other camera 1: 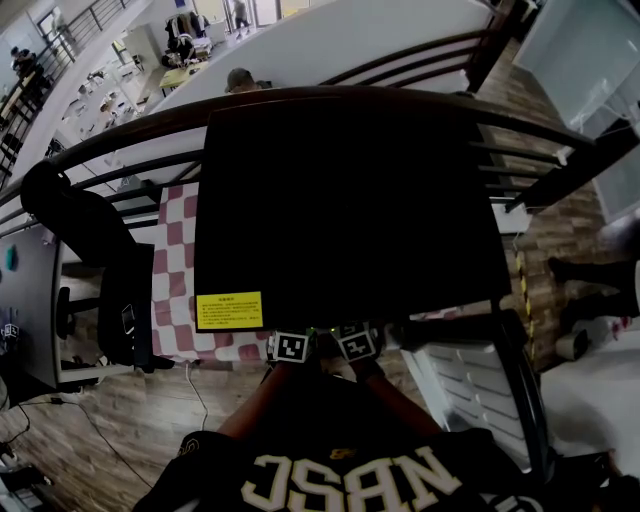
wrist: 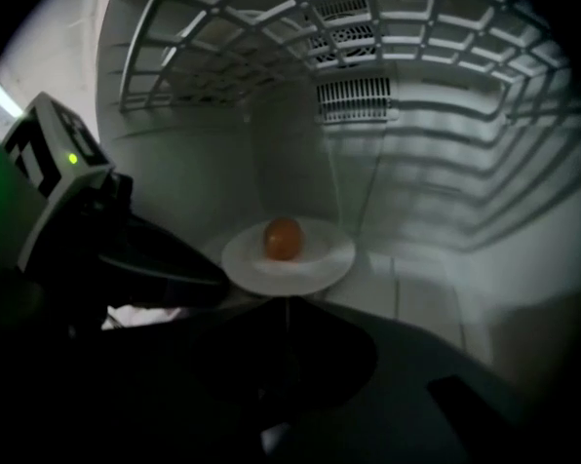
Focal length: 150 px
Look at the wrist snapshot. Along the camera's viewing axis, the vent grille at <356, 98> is twelve centimetres out.
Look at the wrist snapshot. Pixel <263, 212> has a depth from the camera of twenty-seven centimetres.
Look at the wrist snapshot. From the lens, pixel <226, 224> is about twenty-two centimetres away.
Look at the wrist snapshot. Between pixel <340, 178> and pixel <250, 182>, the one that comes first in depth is pixel <340, 178>.
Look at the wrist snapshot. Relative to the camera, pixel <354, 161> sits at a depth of sixteen centimetres.
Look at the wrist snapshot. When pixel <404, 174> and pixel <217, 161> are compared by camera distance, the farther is pixel <217, 161>.
